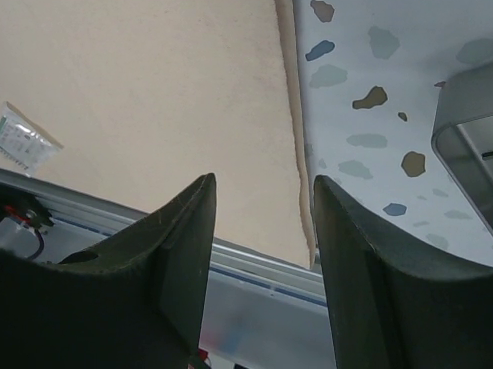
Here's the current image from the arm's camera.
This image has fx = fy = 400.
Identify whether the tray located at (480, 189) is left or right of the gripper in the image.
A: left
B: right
B
